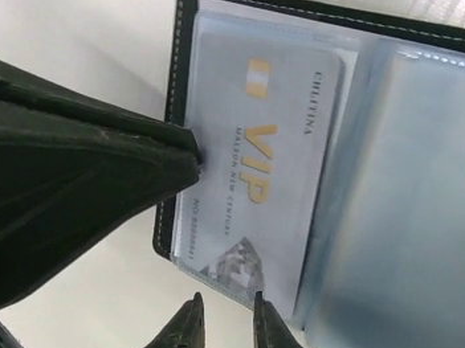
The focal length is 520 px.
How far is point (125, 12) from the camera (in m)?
0.196
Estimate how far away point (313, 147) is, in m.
0.158
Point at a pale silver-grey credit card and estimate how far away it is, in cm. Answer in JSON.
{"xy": [262, 95], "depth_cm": 16.6}
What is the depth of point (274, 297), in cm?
17.9
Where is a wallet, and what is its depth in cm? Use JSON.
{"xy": [441, 195], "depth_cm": 13.8}
